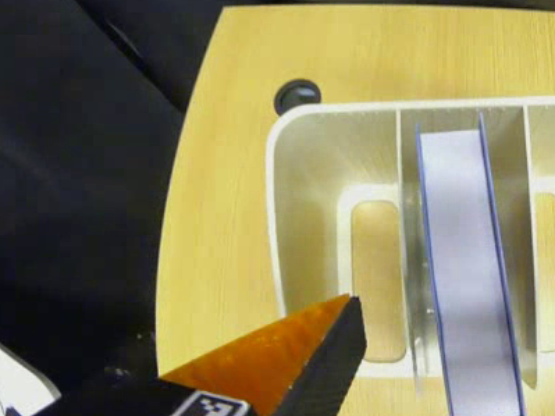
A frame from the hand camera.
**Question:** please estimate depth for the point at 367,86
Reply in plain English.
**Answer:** In this image, the depth of the point at 367,86 is roughly 451 millimeters.

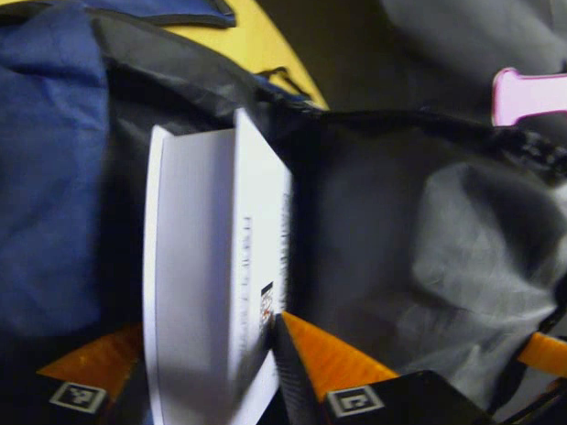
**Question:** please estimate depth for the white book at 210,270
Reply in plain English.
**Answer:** In this image, the depth of the white book at 210,270 is roughly 87 millimeters.

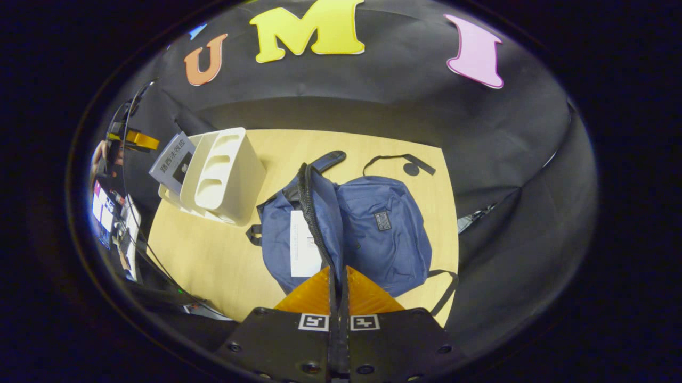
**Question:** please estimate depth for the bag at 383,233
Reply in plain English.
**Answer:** In this image, the depth of the bag at 383,233 is roughly 396 millimeters.

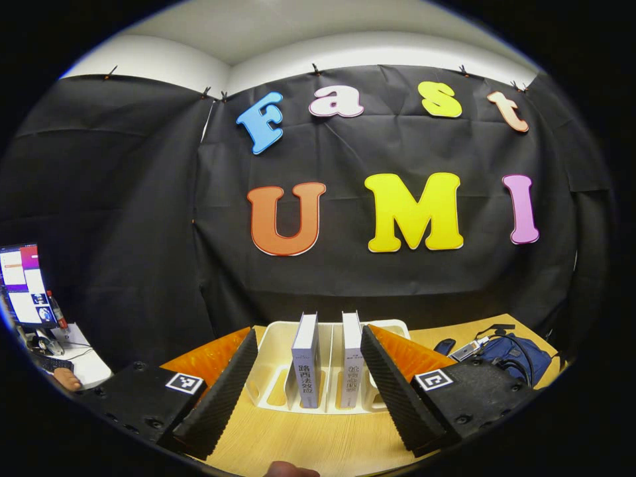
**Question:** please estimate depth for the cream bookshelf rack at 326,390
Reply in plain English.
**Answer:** In this image, the depth of the cream bookshelf rack at 326,390 is roughly 364 millimeters.

